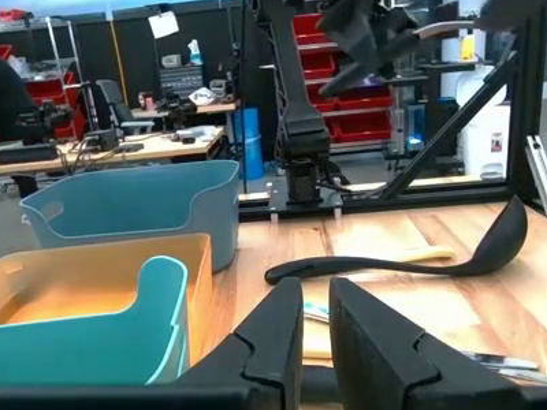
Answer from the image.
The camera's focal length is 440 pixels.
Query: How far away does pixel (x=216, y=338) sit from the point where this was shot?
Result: I'd estimate 44.1 cm.
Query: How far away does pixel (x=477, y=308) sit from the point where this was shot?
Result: I'd estimate 44.4 cm.
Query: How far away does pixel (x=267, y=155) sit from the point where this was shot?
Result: I'd estimate 475.1 cm.
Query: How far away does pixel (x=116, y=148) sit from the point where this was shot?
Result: I'd estimate 226.5 cm.
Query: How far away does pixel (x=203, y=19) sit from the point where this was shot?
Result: I'd estimate 503.1 cm.
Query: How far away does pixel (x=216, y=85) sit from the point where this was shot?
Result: I'd estimate 503.2 cm.
